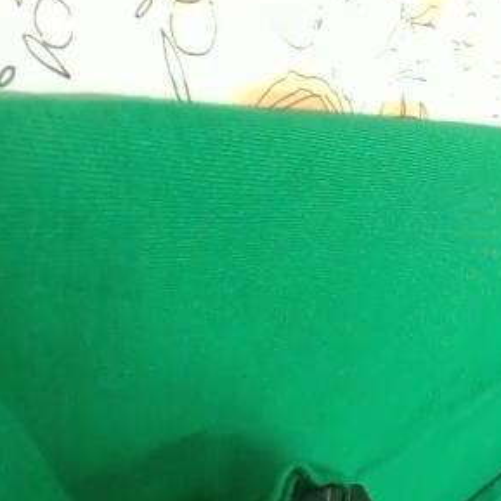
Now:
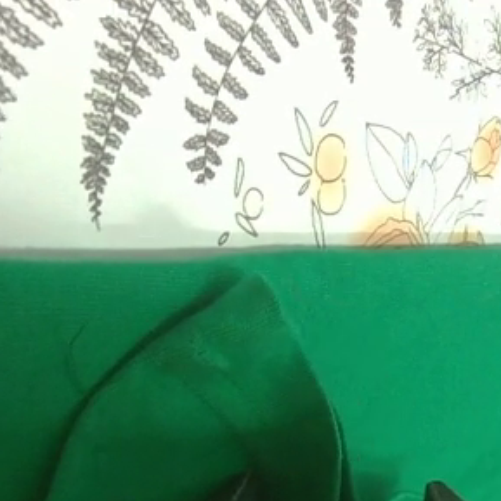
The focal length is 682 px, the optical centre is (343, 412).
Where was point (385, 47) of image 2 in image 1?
out of view
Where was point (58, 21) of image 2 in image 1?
out of view
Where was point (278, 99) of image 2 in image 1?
out of view
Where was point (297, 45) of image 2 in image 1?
out of view
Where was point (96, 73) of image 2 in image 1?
out of view
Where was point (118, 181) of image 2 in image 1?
out of view
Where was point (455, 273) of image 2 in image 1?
[389, 153]
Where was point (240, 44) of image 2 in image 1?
out of view
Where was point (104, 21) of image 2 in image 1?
out of view
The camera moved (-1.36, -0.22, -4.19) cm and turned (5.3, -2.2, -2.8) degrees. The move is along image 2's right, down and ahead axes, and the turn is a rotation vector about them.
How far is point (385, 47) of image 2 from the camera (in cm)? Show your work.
In image 1: out of view, so can't triangulate
Depth ≈ 14.9 cm
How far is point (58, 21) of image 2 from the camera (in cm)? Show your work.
In image 1: out of view, so can't triangulate
Depth ≈ 9.4 cm
